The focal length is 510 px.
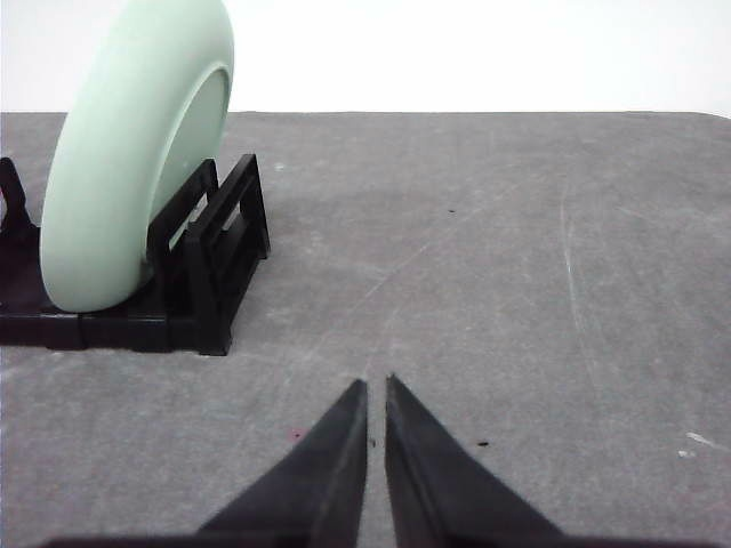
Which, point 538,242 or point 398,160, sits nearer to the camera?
point 538,242

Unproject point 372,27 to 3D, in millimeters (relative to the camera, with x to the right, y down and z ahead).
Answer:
(-3, -300, 636)

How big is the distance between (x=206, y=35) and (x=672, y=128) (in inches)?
22.81

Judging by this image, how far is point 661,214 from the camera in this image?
44.2 cm

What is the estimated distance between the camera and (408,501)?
0.09 meters

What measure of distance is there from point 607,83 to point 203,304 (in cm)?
60.1

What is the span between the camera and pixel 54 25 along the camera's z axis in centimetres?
63.9

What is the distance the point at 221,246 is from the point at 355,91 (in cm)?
43.1

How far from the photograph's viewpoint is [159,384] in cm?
28.1

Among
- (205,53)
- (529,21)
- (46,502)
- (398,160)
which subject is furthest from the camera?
(529,21)

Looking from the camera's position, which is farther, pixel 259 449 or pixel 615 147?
pixel 615 147

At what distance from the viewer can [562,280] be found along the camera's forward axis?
36.2 cm

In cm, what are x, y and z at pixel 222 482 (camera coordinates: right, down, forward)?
(-6.8, 9.4, 23.2)

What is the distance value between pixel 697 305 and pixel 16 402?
404 mm

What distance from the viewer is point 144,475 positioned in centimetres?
23.5

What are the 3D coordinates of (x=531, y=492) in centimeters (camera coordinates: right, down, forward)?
(6.8, 9.6, 22.7)

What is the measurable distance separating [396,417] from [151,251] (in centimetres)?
20.7

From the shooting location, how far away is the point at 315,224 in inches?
17.03

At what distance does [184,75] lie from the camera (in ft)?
0.78

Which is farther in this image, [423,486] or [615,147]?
[615,147]

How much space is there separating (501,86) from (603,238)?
0.34 metres

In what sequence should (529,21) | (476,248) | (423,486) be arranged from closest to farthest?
(423,486) → (476,248) → (529,21)

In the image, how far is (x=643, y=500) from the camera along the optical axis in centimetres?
22.3
